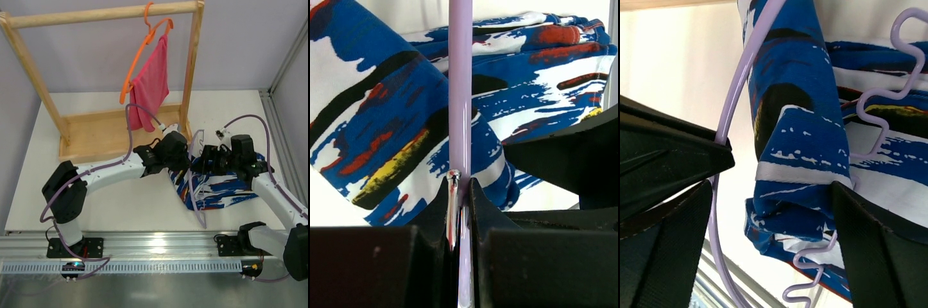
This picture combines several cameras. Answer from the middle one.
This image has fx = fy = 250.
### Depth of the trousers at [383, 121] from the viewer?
168 mm from the camera.

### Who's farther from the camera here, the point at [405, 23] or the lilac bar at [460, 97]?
I'd go with the point at [405, 23].

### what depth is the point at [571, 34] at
Roughly 321 mm from the viewpoint.

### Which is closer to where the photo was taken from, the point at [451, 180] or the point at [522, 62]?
Pretty sure it's the point at [451, 180].

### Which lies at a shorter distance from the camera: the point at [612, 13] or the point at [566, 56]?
The point at [566, 56] is closer to the camera.

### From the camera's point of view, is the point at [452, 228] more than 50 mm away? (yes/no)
Yes.

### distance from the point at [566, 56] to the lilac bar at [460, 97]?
Looks like 257 mm.

